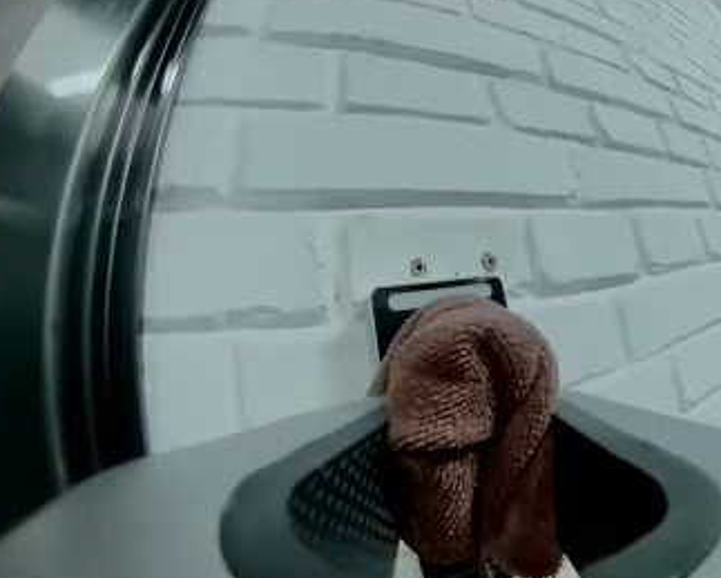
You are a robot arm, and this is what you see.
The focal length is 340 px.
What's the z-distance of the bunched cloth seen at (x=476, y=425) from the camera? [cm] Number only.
8.3

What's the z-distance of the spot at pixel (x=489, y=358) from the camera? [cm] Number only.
8.3

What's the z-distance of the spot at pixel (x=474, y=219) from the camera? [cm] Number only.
20.2

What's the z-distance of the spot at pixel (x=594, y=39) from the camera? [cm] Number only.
27.7

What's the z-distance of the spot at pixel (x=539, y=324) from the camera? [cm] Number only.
19.4

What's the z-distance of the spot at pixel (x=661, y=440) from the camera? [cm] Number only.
5.5

